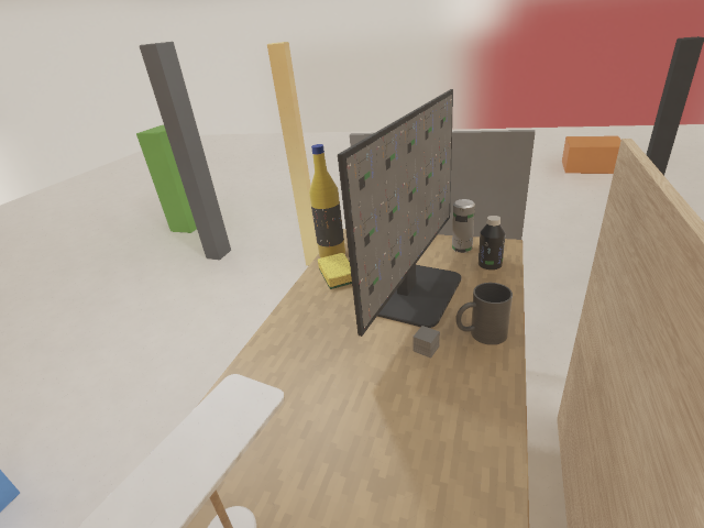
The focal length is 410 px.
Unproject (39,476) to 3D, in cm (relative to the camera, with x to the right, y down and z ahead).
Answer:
(-107.6, 73.2, 141.3)

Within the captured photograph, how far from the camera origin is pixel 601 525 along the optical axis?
0.83 metres

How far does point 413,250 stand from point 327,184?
0.30 meters

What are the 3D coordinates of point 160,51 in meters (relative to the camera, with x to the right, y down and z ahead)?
(-0.966, -1.071, 2.068)

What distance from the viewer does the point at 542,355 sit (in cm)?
167.1

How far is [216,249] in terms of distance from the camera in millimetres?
2622

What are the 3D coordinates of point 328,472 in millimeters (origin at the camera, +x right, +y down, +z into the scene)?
(-34, 299, 589)

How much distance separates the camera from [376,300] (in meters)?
0.75

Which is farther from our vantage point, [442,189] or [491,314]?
[442,189]

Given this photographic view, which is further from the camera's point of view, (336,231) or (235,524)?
(336,231)

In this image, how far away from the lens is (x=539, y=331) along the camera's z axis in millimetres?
1796

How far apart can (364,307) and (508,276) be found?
17.40 inches

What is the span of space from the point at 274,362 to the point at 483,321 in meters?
0.40

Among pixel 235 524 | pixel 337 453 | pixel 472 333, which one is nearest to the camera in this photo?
pixel 235 524

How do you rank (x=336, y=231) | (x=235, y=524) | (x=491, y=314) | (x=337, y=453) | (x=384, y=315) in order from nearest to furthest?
1. (x=235, y=524)
2. (x=337, y=453)
3. (x=491, y=314)
4. (x=384, y=315)
5. (x=336, y=231)

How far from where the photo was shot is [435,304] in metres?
0.89

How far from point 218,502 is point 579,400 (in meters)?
1.00

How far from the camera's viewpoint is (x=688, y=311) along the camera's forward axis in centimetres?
54.8

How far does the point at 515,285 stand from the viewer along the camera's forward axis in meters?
0.94

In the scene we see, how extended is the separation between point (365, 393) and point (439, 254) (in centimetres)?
50.2

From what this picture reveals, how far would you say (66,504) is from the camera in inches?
51.83

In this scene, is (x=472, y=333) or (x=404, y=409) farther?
(x=472, y=333)

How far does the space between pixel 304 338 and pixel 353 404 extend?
20.7cm
